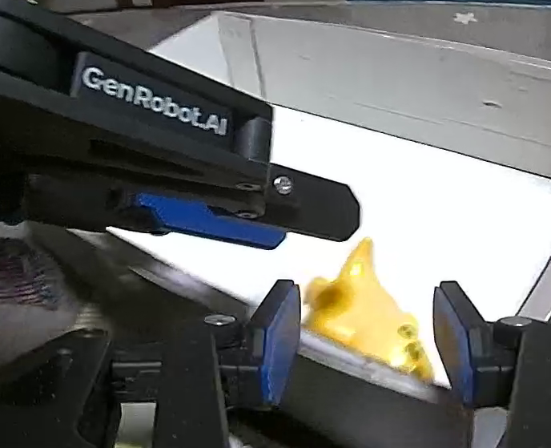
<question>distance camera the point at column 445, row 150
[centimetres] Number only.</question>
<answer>33</answer>
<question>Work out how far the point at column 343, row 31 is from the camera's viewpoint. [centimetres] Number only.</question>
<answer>33</answer>
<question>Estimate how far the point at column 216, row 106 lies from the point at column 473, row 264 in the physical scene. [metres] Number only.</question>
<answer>0.19</answer>
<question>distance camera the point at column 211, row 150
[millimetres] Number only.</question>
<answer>118</answer>
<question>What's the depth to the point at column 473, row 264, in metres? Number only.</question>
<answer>0.27</answer>
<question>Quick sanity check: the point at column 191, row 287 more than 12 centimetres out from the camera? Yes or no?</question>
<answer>Yes</answer>
